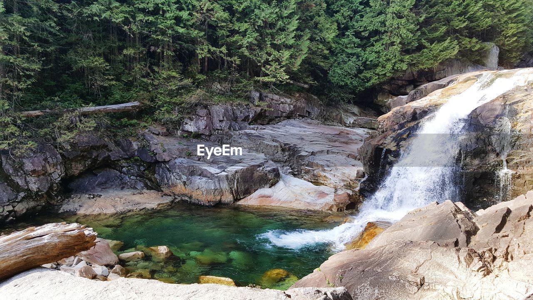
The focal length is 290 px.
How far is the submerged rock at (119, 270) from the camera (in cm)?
641.0
